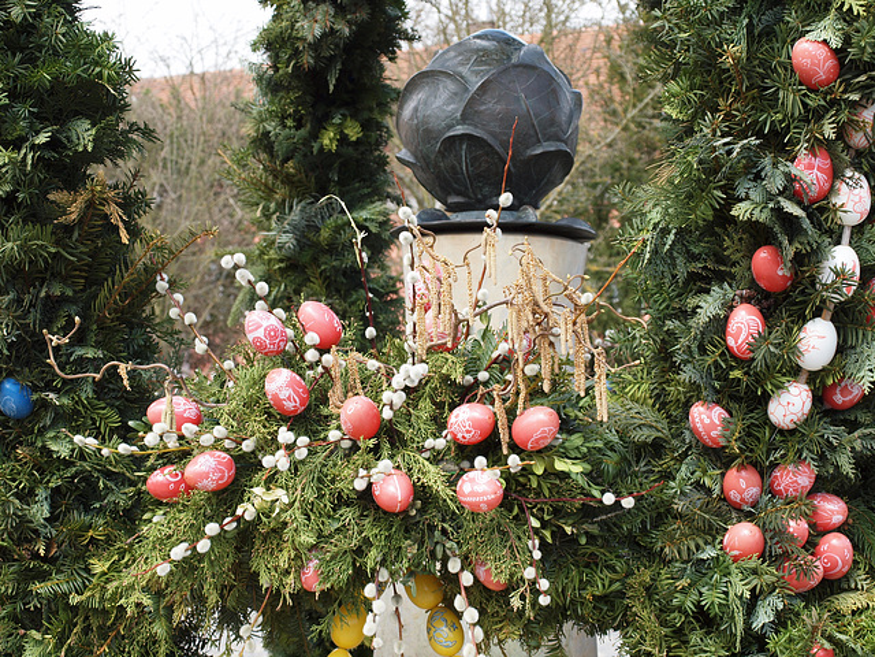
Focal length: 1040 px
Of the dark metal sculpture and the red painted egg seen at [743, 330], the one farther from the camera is the dark metal sculpture.
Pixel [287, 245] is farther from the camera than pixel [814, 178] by 35.6 in.
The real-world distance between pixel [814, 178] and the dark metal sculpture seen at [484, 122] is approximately 20.6 in.
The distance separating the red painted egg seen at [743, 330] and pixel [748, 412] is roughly 3.6 in.
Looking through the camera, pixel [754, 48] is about 39.9 in away.
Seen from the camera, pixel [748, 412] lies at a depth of 41.2 in.
